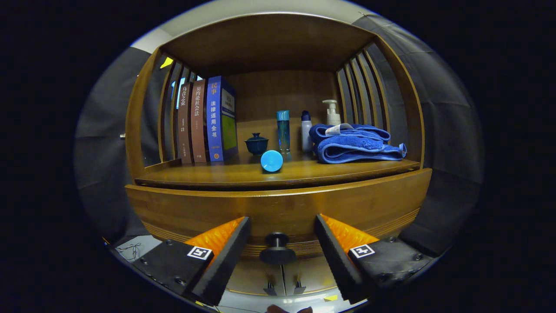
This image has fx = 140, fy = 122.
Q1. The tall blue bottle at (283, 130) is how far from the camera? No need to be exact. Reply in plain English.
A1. I'd say 40 cm.

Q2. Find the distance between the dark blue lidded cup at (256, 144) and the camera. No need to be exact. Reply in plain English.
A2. I'd say 39 cm.

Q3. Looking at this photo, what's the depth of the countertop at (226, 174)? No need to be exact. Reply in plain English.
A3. 20 cm from the camera.

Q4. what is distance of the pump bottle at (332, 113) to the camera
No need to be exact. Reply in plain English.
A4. Approximately 40 cm.

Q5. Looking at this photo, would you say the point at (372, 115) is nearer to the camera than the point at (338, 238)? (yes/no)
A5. no

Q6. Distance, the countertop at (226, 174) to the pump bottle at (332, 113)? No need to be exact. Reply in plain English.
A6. I'd say 38 cm.

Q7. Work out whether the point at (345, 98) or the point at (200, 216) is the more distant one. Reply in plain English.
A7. the point at (345, 98)

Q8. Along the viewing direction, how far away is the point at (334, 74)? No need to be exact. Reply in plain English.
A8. Looks like 45 cm.

